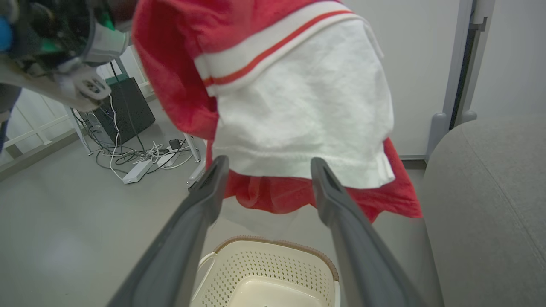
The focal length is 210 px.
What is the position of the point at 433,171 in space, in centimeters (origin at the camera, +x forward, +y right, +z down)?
(44.9, 36.0, 4.3)

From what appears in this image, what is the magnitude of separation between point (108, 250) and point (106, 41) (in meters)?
0.95

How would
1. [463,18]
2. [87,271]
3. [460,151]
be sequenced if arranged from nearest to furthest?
1. [460,151]
2. [463,18]
3. [87,271]

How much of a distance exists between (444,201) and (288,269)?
37.2 cm

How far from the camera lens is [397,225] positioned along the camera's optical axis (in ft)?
2.05

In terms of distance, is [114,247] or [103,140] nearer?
[114,247]

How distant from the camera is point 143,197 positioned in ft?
3.42

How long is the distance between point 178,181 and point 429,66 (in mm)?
1162

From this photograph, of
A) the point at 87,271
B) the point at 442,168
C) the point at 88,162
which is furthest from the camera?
the point at 88,162

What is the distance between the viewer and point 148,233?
2.703ft

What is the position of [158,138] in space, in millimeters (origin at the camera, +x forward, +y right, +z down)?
(1766, -959, -117)

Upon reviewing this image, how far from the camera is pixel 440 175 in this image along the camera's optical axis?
0.41 m

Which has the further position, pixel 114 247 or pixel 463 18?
pixel 114 247

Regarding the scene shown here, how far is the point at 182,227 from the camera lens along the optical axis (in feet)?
0.22

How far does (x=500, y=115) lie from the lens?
23.66 inches

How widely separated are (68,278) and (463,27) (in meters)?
1.51

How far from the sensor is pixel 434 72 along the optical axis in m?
0.59

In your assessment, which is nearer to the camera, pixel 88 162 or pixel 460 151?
pixel 460 151

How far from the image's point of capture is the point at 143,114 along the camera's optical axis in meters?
2.10

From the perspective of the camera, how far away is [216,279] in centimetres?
50.0

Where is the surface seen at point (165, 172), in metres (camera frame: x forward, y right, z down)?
(1.217, -0.618, 0.120)

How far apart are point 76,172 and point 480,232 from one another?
7.070 ft

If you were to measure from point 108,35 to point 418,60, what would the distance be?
728 mm
